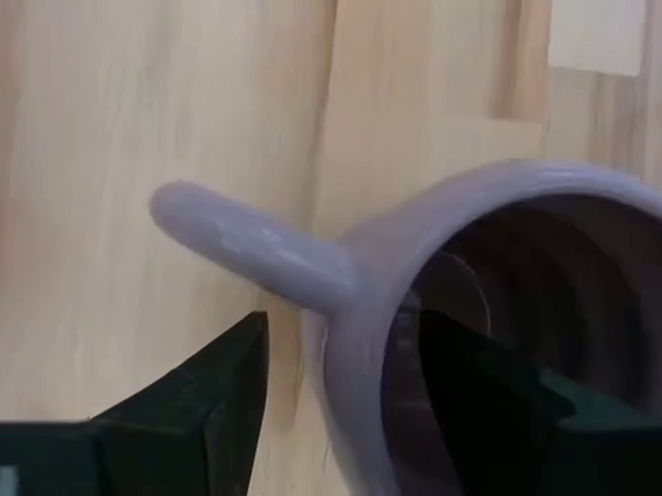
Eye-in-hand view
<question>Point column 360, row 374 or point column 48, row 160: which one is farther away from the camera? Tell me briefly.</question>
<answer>Point column 48, row 160 is farther.</answer>
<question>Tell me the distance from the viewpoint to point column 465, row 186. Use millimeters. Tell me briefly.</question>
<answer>Depth: 85mm.</answer>
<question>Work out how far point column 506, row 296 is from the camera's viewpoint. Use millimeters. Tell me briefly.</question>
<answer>Depth: 160mm.</answer>
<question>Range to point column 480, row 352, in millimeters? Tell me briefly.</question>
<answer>83mm, roughly.</answer>
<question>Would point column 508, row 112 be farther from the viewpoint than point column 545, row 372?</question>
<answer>Yes.</answer>
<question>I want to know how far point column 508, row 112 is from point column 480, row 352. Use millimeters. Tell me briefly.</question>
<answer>~144mm</answer>
